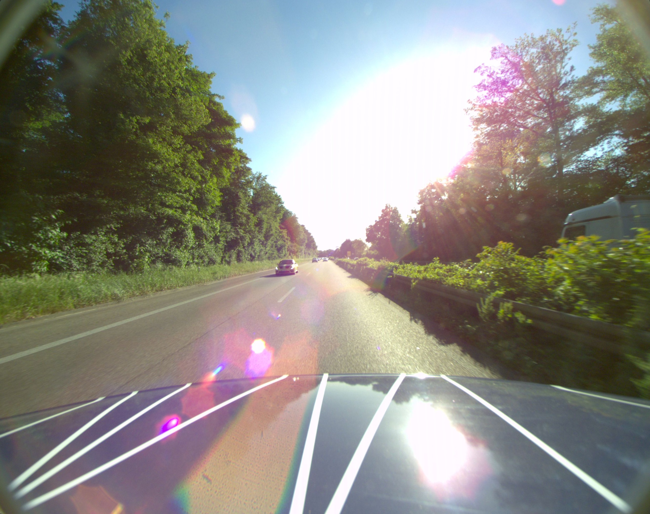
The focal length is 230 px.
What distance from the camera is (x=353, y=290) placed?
1116cm

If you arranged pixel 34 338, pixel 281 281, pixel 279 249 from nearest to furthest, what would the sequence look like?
pixel 34 338
pixel 281 281
pixel 279 249

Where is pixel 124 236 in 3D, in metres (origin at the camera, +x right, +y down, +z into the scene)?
(-12.47, -1.40, 14.13)

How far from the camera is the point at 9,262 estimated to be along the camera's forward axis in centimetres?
951

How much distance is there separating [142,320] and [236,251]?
78.5 ft

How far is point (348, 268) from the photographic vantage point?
91.0 ft

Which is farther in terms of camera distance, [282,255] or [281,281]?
[282,255]

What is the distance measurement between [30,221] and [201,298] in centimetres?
676

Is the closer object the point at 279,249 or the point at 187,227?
the point at 187,227

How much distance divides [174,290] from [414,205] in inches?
1767

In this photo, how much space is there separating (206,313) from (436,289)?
6897mm

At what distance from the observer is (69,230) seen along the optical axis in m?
11.2

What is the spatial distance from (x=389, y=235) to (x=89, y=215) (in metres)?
62.0

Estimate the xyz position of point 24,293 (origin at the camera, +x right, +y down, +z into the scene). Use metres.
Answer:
(-8.74, 0.98, 6.60)

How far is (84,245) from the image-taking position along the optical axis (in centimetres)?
1138

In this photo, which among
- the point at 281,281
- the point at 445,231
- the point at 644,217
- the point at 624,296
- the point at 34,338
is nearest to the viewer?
the point at 624,296

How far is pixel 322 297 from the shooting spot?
9518 millimetres

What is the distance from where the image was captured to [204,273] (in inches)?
668

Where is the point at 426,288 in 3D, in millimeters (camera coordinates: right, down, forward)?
(2881, 830, 6546)

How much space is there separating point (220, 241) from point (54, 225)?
54.1ft

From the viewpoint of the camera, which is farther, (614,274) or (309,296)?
(309,296)

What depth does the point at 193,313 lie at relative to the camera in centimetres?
731

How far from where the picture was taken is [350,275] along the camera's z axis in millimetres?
19500
